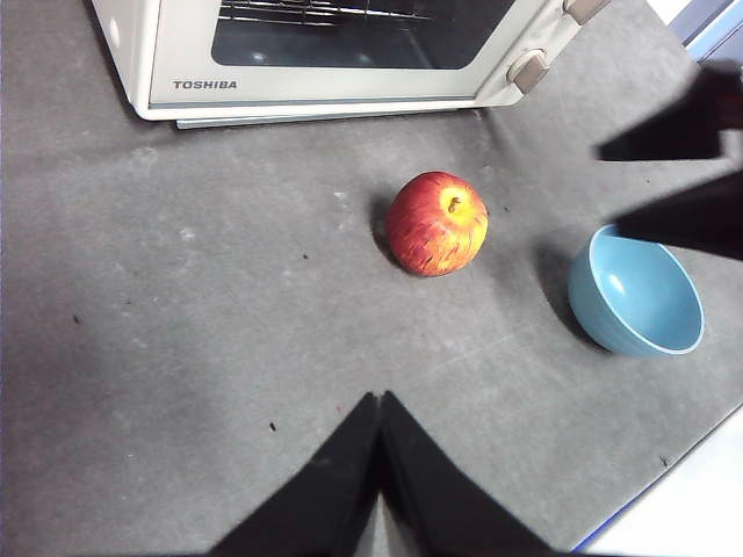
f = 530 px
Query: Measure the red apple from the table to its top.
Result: about 6.6 centimeters
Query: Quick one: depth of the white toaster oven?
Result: about 32.5 centimeters
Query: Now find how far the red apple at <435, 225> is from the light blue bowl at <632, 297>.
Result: about 24.1 centimeters
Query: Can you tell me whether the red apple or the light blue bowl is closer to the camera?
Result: the red apple
